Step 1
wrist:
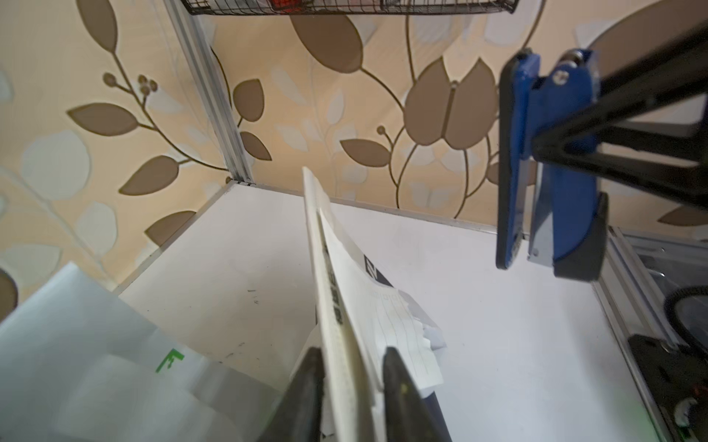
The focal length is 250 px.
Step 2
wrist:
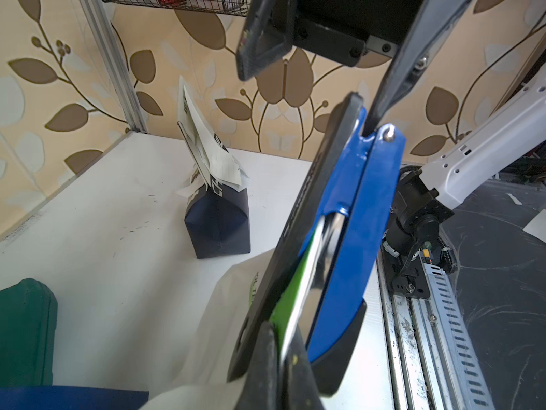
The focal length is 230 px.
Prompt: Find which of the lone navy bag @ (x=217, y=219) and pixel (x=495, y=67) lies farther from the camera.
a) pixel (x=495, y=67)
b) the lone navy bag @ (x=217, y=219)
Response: a

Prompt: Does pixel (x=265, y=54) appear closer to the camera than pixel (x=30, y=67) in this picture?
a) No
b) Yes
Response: b

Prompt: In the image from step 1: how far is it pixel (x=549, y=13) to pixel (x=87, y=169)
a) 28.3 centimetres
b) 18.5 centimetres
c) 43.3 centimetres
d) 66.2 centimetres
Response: d

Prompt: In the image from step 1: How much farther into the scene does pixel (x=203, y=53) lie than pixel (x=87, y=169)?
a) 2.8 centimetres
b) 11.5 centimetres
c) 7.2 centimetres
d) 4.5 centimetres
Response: b

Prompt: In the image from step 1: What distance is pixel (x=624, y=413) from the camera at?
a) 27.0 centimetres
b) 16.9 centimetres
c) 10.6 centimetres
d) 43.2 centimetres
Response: a

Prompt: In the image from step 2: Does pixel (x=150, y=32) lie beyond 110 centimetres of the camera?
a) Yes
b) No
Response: b

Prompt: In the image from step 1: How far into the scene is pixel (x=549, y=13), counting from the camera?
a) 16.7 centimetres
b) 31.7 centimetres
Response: b

